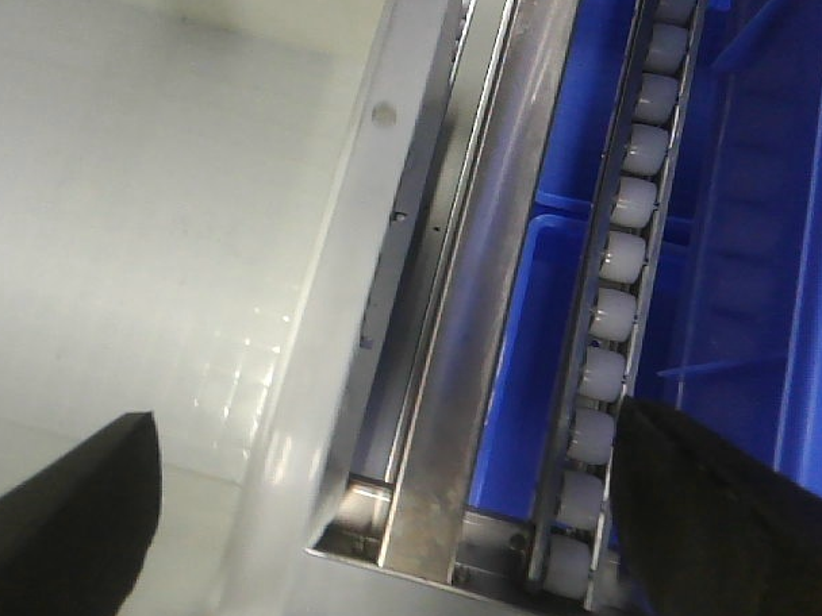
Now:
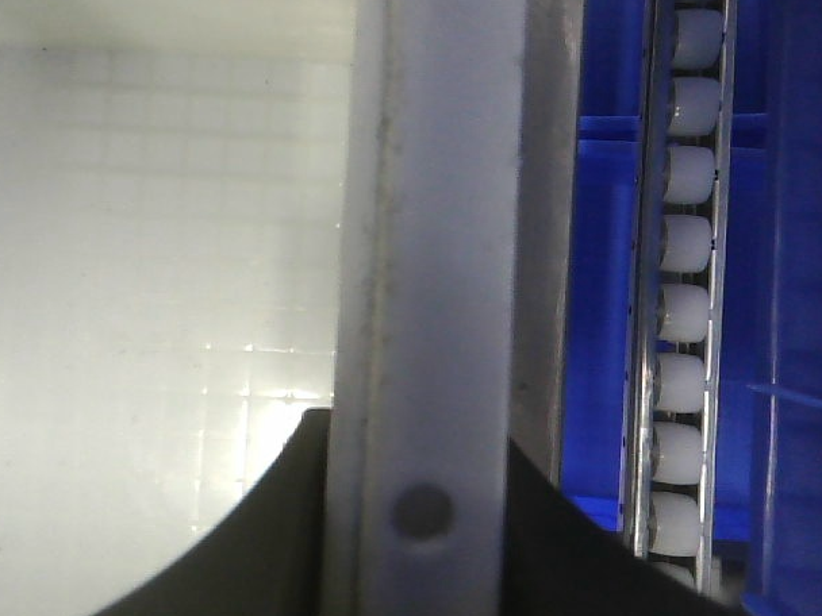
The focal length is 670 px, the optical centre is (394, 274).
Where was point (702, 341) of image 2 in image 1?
[626, 339]
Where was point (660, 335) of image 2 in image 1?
[591, 327]
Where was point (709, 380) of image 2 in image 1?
[626, 372]
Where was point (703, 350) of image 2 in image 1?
[626, 347]
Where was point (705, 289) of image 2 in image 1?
[634, 296]
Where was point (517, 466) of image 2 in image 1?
on the gripper
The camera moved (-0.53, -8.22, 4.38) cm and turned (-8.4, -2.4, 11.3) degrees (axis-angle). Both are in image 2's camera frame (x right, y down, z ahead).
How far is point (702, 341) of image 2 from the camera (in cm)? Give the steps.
Same point in image 1: (626, 339)
Lens distortion: small
Without the rotation = (626, 339) rotated by (8.4, 2.4, -11.3) degrees = (657, 191)
Parallax in y = 191 − 341 = -150 px
Pixels from centre = 191 − 274 = -83 px
Depth = (focal length × move down − pixels from centre × move ahead) ÷ parallax = (670 × (-8.22) − (-83) × 4.38) ÷ (-150) = (-5507.4 − (-363.54)) ÷ (-150) = -5143.86 ÷ (-150) = 34.3 cm
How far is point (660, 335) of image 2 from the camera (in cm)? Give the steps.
Same point in image 1: (591, 327)
Lens distortion: small
Without the rotation = (591, 327) rotated by (8.4, 2.4, -11.3) degrees = (619, 186)
Parallax in y = 186 − 335 = -149 px
Pixels from centre = 186 − 274 = -88 px
Depth = (focal length × move down − pixels from centre × move ahead) ÷ parallax = (670 × (-8.22) − (-88) × 4.38) ÷ (-149) = (-5507.4 − (-385.44)) ÷ (-149) = -5121.96 ÷ (-149) = 34.4 cm
